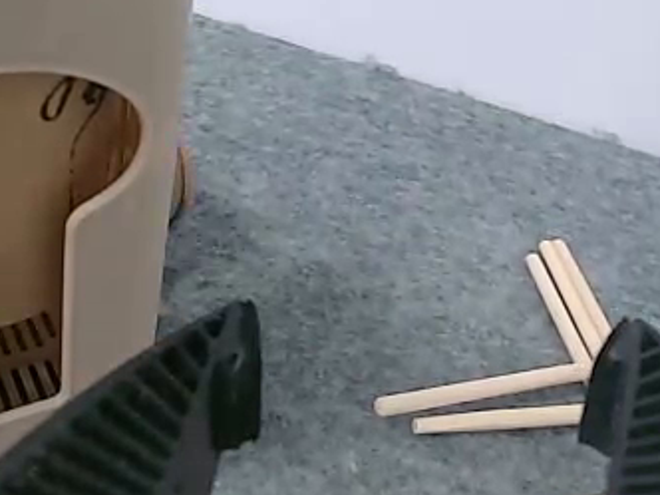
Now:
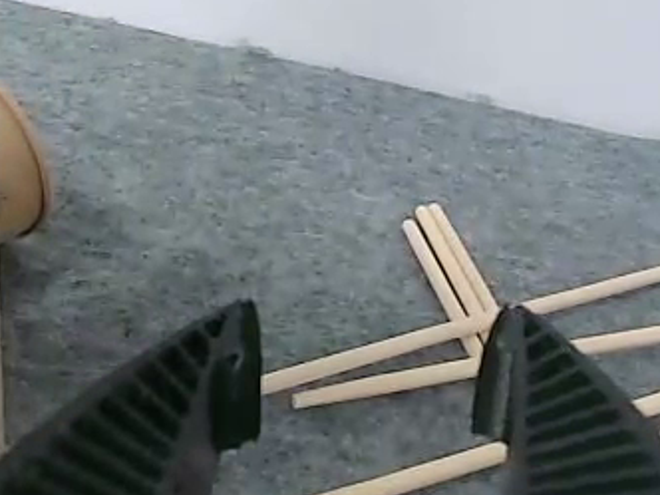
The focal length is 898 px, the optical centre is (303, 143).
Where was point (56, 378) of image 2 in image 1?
hidden
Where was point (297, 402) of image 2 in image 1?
[417, 427]
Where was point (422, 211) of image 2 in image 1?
[546, 246]
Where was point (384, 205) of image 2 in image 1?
[507, 236]
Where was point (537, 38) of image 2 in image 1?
out of view
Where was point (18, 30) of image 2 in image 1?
hidden
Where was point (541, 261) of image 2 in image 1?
out of view
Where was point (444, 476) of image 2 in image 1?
out of view
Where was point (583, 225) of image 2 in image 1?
out of view
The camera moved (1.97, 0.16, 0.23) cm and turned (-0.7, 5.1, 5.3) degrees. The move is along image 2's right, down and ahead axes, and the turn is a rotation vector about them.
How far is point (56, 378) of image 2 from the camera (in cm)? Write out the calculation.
Same point in image 1: hidden, so can't triangulate
Estimated depth ~ 27.0 cm
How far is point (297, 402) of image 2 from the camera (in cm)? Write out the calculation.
Same point in image 1: (417, 427)
Lens distortion: small
With the camera's turn undone = (417, 427) rotated by (0.7, -5.1, -5.3) degrees = (361, 405)
Disparity in x = 361 - 297 = 64 px
Pixels from centre = 361 - 303 = 58 px
Depth = (focal length * move right - pixels from centre * move ahead) / disparity = (898 * 1.97 - 58 * 0.23) / 64 = (1769.06 - 13.34) / 64 = 1755.72 / 64 = 27.4 cm
